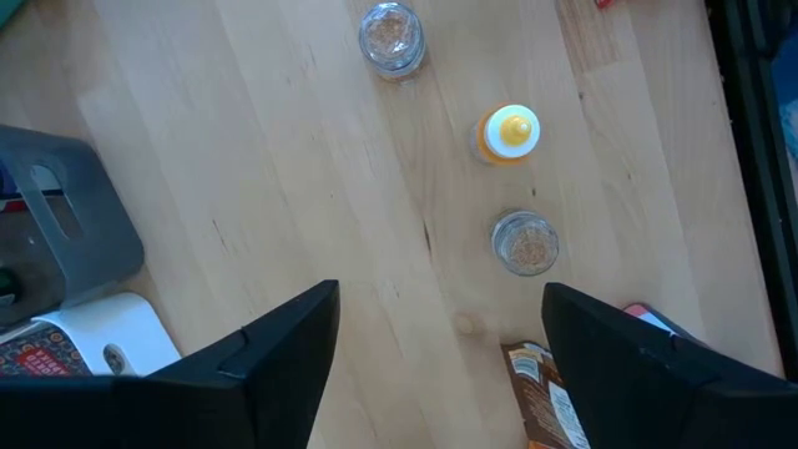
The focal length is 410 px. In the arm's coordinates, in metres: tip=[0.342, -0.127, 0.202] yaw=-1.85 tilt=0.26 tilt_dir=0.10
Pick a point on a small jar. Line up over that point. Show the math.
Small jar: pixel (392, 35)
Spot straight below the gripper: (442, 224)
Offset right in the picture ≈ -0.031 m
Offset up in the picture ≈ 0.120 m
Picture right, in the arm's axes = (cos(yaw), sin(yaw)) = (cos(-1.85), sin(-1.85)) = (-0.276, -0.961)
Picture up, in the arm's axes = (-sin(yaw), cos(yaw)) = (0.961, -0.276)
Move = offset right × picture right + offset up × picture up = -0.031 × (-0.276, -0.961) + 0.120 × (0.961, -0.276) = (0.124, -0.003) m
New position = tip + move = (0.342, -0.127) + (0.124, -0.003) = (0.466, -0.130) m
Distance to move = √(0.124² + (-0.003)²) = 0.124 m
Already lined up (within 0.02 m)? 0.124 ≥ 0.02, so no
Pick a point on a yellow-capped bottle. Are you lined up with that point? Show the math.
Yellow-capped bottle: pixel (505, 132)
Spot straight below the gripper: (442, 224)
Offset right in the picture ≈ 0.032 m
Offset up in the picture ≈ 0.057 m
Picture right, in the arm's axes = (cos(yaw), sin(yaw)) = (cos(-1.85), sin(-1.85)) = (-0.276, -0.961)
Picture up, in the arm's axes = (-sin(yaw), cos(yaw)) = (0.961, -0.276)
Move = offset right × picture right + offset up × picture up = 0.032 × (-0.276, -0.961) + 0.057 × (0.961, -0.276) = (0.046, -0.046) m
New position = tip + move = (0.342, -0.127) + (0.046, -0.046) = (0.388, -0.173) m
Distance to move = √(0.046² + (-0.046)²) = 0.065 m
Lined up (within 0.02 m)? 0.065 ≥ 0.02, so no
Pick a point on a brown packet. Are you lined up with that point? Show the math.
Brown packet: pixel (552, 425)
Spot straight below the gripper: (442, 224)
Offset right in the picture ≈ 0.066 m
Offset up in the picture ≈ -0.110 m
Picture right, in the arm's axes = (cos(yaw), sin(yaw)) = (cos(-1.85), sin(-1.85)) = (-0.276, -0.961)
Picture up, in the arm's axes = (-sin(yaw), cos(yaw)) = (0.961, -0.276)
Move = offset right × picture right + offset up × picture up = 0.066 × (-0.276, -0.961) + (-0.110) × (0.961, -0.276) = (-0.124, -0.033) m
New position = tip + move = (0.342, -0.127) + (-0.124, -0.033) = (0.218, -0.160) m
Distance to move = √((-0.124)² + (-0.033)²) = 0.128 m
Lined up (within 0.02 m)? 0.128 ≥ 0.02, so no
